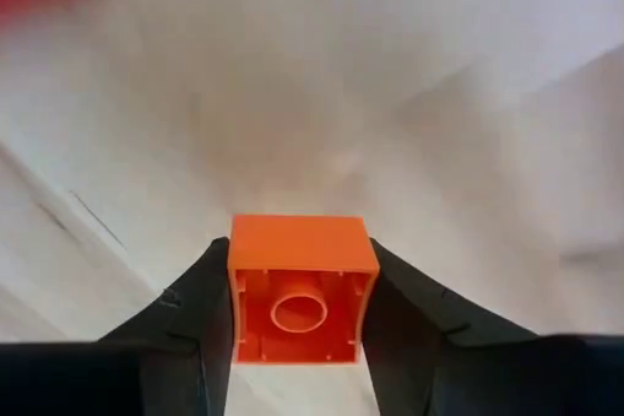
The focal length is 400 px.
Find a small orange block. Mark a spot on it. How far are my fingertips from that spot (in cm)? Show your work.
Where the fingertips would meet: at (302, 261), depth ≈ 10.9 cm
Small orange block: at (304, 264), depth ≈ 8.4 cm
Forward = object depth - fingertip depth = 8.4 - 10.9 = -2.5 cm
Right of the fingertips ≈ -0.2 cm
Down from the fingertips ≈ -0.3 cm
Total distance = √(forward² + right² + down²) = √((-2.5)² + (-0.2)² + (-0.3)²) = 2.5 cm
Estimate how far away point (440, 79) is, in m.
0.11
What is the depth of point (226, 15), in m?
0.10
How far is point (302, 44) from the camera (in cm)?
10.8
